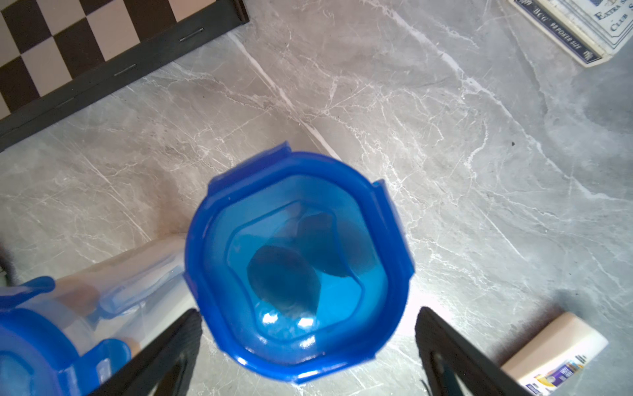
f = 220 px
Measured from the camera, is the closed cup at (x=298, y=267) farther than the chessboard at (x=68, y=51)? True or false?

False

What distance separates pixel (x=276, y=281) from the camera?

8.5 centimeters

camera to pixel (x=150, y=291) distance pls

16.1 centimeters

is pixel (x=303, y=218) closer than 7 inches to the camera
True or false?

True

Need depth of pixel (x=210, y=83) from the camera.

21.9 centimeters

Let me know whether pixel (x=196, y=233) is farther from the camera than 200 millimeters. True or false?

False

